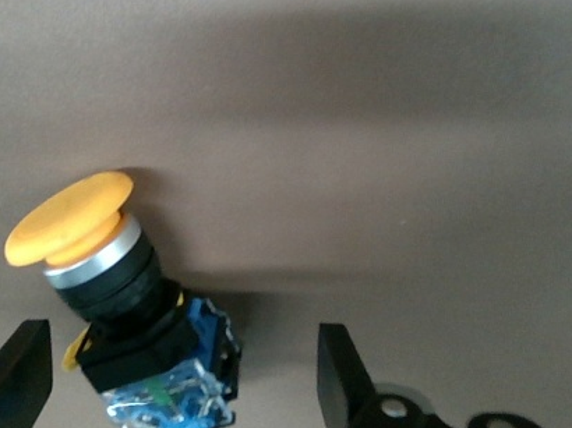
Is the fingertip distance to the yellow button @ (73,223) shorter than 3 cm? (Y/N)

N

